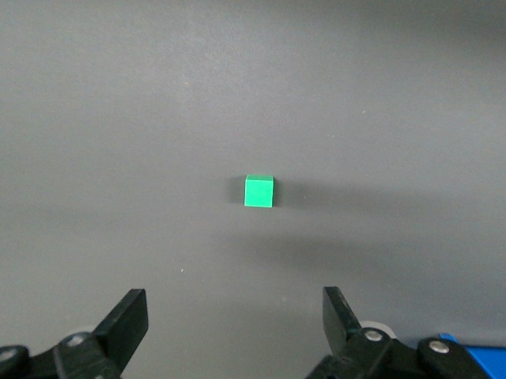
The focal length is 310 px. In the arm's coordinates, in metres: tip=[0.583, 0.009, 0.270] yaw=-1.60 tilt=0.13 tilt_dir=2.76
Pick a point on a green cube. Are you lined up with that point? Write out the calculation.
Green cube: at (258, 189)
Where the gripper would land: (255, 203)
Offset right in the image ≈ 0.005 m
Offset up in the image ≈ 0.018 m
Image right, in the arm's axes = (cos(yaw), sin(yaw)) = (cos(-1.60), sin(-1.60)) = (-0.029, -1.000)
Image up, in the arm's axes = (-sin(yaw), cos(yaw)) = (1.000, -0.029)
Move = offset right × image right + offset up × image up = 0.005 × (-0.029, -1.000) + 0.018 × (1.000, -0.029) = (0.018, -0.006) m
Goal = tip + move = (0.583, 0.009) + (0.018, -0.006) = (0.601, 0.003) m
Length of the move = √(0.018² + (-0.006)²) = 0.019 m
Lined up (within 0.02 m)? 0.019 < 0.02, so yes
